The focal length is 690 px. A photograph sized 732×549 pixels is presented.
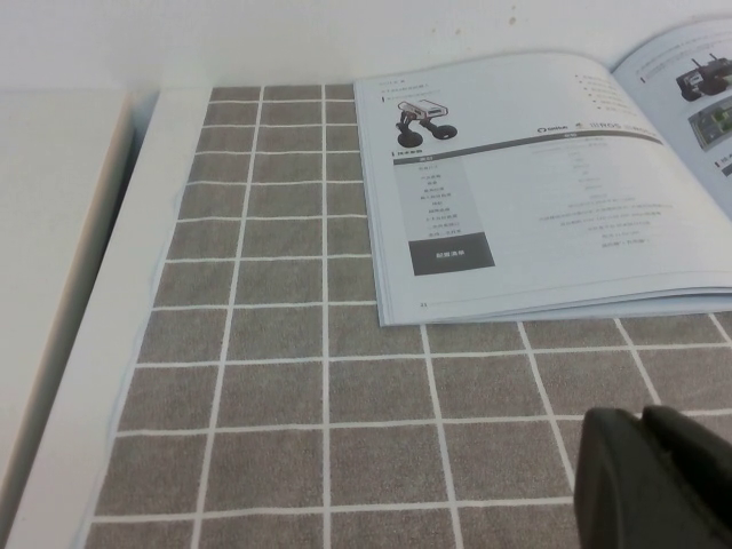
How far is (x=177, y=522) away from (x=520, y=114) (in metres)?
0.371

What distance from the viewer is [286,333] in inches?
13.61

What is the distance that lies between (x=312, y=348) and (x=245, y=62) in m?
0.315

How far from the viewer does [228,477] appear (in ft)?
0.923

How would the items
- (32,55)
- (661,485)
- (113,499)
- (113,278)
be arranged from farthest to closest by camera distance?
(32,55)
(113,278)
(113,499)
(661,485)

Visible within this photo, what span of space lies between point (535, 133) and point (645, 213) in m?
0.112

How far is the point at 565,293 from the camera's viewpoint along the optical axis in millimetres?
357

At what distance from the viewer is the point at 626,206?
0.408m

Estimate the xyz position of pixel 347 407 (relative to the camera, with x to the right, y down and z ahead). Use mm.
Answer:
(-7, 55, 307)

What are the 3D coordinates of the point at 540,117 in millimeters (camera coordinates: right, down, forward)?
(128, -120, 500)

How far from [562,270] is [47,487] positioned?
0.265 meters

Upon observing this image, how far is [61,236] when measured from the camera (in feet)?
1.365

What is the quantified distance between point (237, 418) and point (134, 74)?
1.193 feet

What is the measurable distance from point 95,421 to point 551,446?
7.77 inches

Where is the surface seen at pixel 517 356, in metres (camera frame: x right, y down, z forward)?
(0.074, 0.035, 0.330)

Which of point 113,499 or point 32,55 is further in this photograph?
point 32,55

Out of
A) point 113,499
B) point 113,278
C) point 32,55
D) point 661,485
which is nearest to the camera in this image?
point 661,485

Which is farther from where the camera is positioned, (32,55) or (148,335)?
(32,55)

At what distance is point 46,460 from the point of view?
0.956ft

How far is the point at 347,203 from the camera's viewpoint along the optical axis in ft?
1.437

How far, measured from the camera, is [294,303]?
36.4cm

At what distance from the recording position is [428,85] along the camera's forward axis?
56.0 centimetres

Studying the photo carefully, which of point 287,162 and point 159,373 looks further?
point 287,162
